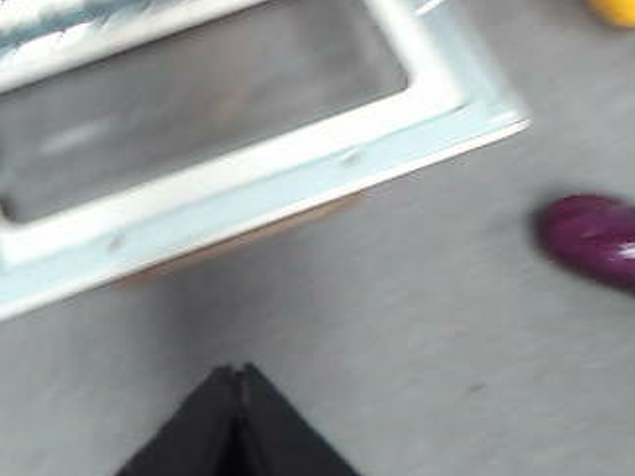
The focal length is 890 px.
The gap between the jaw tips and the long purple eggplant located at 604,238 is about 0.341m.
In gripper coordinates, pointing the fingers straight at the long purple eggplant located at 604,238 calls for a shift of 0.172m to the right and 0.085m down.
